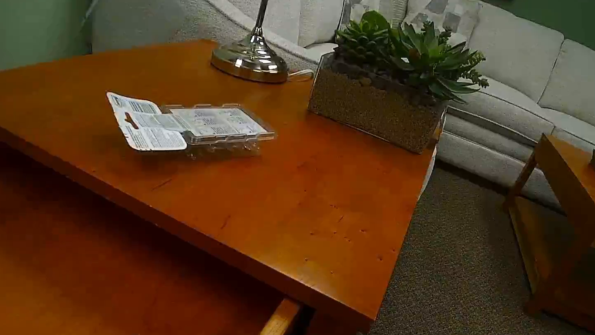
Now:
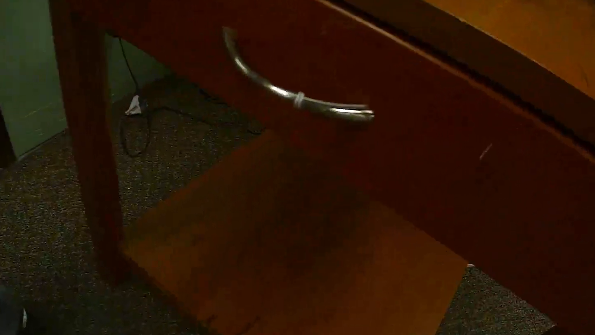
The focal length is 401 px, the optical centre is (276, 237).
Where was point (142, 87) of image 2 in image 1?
hidden
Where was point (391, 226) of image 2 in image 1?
hidden
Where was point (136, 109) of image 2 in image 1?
hidden
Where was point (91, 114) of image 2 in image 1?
out of view
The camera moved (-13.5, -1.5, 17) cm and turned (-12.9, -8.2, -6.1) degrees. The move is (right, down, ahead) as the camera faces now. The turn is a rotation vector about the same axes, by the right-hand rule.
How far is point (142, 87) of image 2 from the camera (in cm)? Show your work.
Same point in image 1: hidden, so can't triangulate
Estimated depth ≈ 107.3 cm
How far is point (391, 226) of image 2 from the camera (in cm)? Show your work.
Same point in image 1: hidden, so can't triangulate
Estimated depth ≈ 78.9 cm
